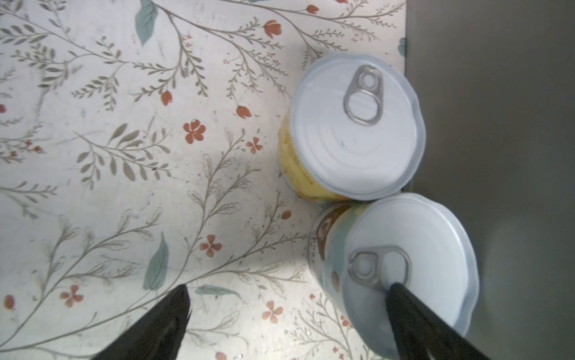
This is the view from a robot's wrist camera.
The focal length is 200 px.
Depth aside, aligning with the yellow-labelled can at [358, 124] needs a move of four centimetres right and six centimetres up.
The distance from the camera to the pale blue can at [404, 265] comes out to ten centimetres.
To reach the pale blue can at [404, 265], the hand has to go right.
